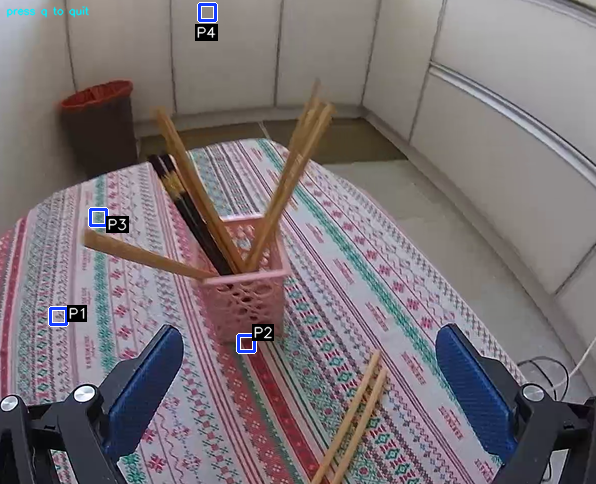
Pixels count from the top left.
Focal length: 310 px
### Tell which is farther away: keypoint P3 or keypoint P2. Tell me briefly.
The farther one is keypoint P3.

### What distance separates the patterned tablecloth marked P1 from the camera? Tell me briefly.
Close to 11.2 inches.

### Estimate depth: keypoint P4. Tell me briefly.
The camera is 33.1 inches from keypoint P4.

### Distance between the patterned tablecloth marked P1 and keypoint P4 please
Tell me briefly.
Looks like 41.4 inches.

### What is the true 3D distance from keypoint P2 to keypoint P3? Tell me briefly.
~12.2 inches

